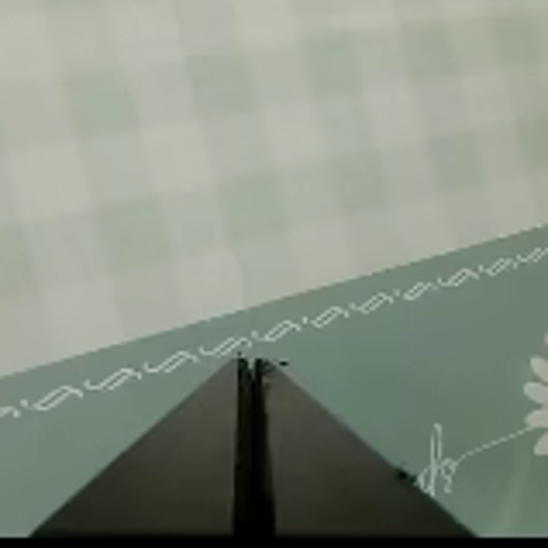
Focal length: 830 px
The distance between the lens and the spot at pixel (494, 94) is 58.7 centimeters.
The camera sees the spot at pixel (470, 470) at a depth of 54.7 centimeters.
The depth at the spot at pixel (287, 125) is 51.9 centimeters.
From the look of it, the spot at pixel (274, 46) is 52.2 centimeters from the camera.
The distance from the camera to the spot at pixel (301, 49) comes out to 53.0 centimeters.
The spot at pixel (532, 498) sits 56.6 centimeters from the camera.
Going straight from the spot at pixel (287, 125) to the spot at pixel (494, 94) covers 16.6 centimeters.
